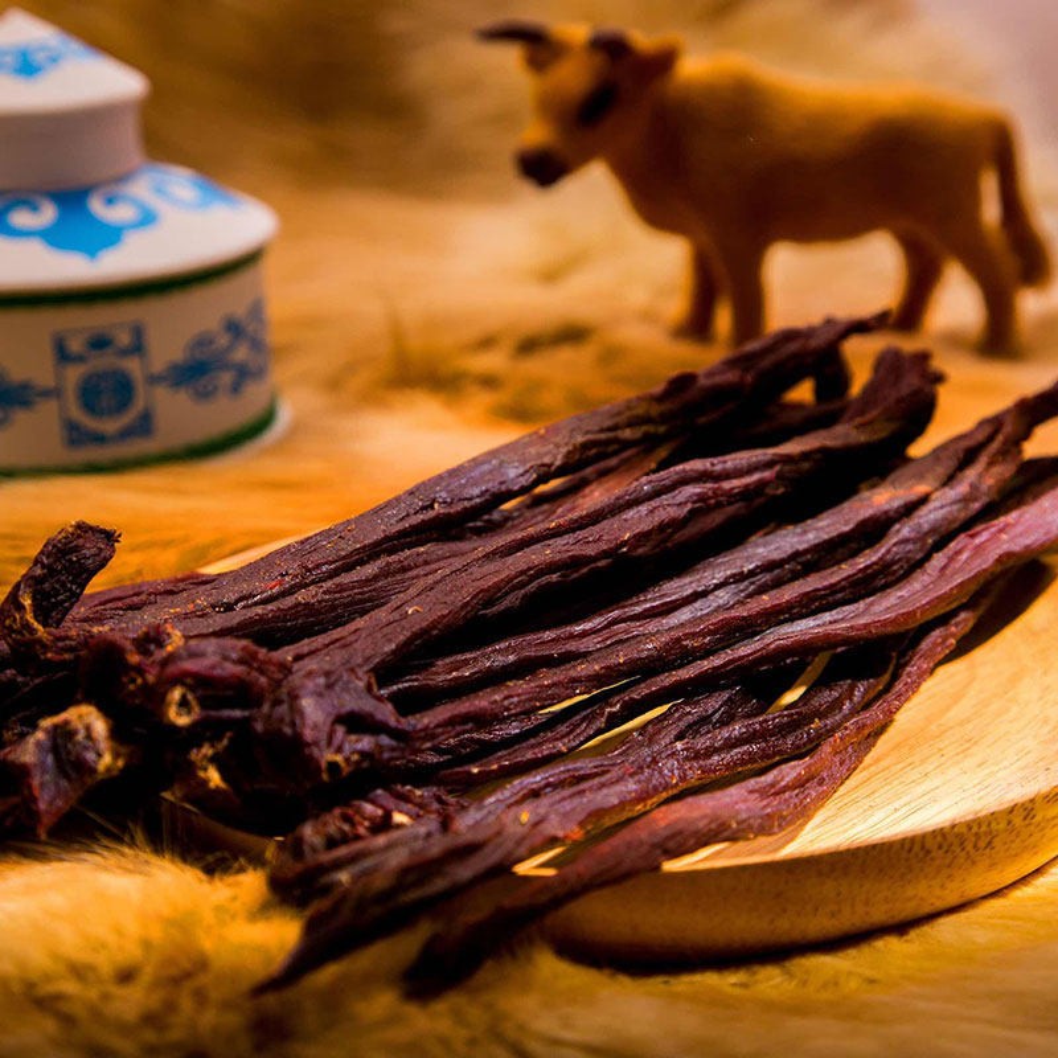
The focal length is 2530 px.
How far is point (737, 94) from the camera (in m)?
0.620
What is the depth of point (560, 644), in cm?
45.9
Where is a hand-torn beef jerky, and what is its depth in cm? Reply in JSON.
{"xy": [536, 463], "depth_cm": 49.2}
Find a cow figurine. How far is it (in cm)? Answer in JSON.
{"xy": [780, 168], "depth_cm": 61.8}
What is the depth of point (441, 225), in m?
0.767
